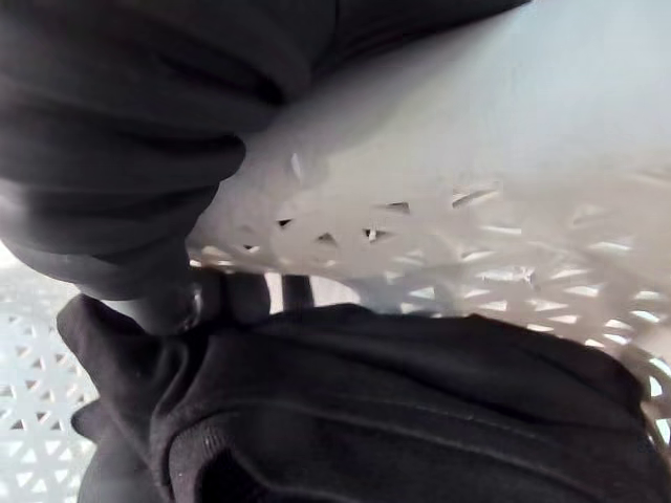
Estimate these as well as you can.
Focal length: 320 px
The depth of the spot at pixel [366, 308] is 10.2 cm.
The spot at pixel [659, 473] sits 8.5 cm from the camera.
Between the spot at pixel [408, 199] and the spot at pixel [333, 311], the one closer to the camera is the spot at pixel [408, 199].
Measured in 3D, the distance from the spot at pixel [381, 222] to the spot at pixel [659, 473] is 10.7 cm.
